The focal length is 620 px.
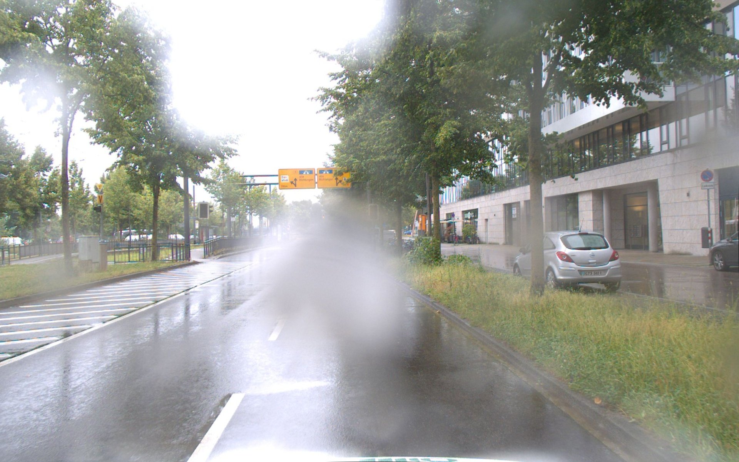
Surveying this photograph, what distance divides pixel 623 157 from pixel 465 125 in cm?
1854

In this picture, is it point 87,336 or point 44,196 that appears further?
point 44,196

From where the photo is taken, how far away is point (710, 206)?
88.7 ft

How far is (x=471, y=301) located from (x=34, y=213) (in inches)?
2651

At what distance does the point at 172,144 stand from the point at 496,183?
1600cm

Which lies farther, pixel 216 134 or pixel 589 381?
pixel 216 134

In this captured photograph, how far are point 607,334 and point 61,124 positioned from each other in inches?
810

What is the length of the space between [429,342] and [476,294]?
10.5 feet

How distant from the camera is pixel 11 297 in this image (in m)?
14.1

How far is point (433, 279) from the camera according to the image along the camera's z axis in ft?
53.2

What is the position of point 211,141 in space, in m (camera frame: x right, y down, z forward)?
(-7.42, -3.72, 28.14)

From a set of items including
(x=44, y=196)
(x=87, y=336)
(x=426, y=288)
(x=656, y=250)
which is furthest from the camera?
(x=44, y=196)

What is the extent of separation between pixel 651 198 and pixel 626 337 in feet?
96.9

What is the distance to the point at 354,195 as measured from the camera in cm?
6193

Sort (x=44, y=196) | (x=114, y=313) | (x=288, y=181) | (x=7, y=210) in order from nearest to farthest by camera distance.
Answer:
(x=114, y=313) → (x=288, y=181) → (x=7, y=210) → (x=44, y=196)

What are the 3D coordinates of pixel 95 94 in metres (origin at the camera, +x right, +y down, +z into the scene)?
(-8.05, -3.64, 17.87)

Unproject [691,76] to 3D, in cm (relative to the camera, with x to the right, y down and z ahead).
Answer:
(584, -266, 1147)

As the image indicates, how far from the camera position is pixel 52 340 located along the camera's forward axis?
925 centimetres

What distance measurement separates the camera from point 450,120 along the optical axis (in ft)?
64.4

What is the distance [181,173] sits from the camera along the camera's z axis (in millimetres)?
28637

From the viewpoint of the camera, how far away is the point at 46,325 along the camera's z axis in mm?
10759

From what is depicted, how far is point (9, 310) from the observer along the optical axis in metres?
13.4

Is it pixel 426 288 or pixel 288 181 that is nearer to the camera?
pixel 426 288
